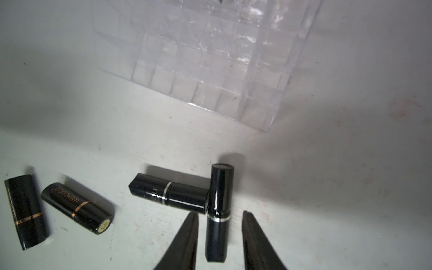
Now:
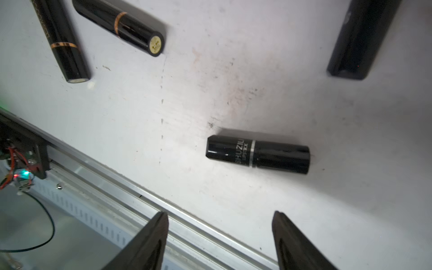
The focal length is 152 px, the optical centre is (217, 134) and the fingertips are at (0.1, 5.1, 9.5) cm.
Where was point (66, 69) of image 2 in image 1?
[25, 240]
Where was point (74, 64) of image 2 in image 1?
[34, 234]
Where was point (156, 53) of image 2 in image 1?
[104, 230]
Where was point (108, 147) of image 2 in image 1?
out of view
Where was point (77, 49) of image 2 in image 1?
[40, 217]
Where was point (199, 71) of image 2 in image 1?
[139, 238]
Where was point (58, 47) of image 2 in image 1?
[22, 223]
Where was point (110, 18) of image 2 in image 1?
[71, 208]
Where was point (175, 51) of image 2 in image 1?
[121, 222]
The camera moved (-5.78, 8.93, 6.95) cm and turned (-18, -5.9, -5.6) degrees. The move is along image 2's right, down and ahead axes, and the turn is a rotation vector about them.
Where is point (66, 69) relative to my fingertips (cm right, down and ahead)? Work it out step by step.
Match in image 1: (25, 240)
Lens distortion: small, but non-square pixels can throw off triangulation
Depth by eye ≈ 14.8 cm
Right of the camera ≈ -14.9 cm
Down from the camera ≈ -5.9 cm
From the fingertips = (right, down, depth) − fingertips = (-14.9, -5.9, 14.8) − (0.1, 5.1, 9.5) = (-15.0, -11.0, 5.3) cm
Between the fingers? no
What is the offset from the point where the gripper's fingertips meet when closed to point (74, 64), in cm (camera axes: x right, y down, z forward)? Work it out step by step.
Match in image 1: (34, 234)
Lens distortion: small, but non-square pixels can throw off triangulation
Depth by eye ≈ 14.8 cm
Right of the camera ≈ -14.0 cm
Down from the camera ≈ -6.4 cm
From the fingertips = (right, down, depth) − fingertips = (-14.0, -6.4, 14.8) − (0.1, 5.1, 9.5) = (-14.1, -11.5, 5.3) cm
Between the fingers? no
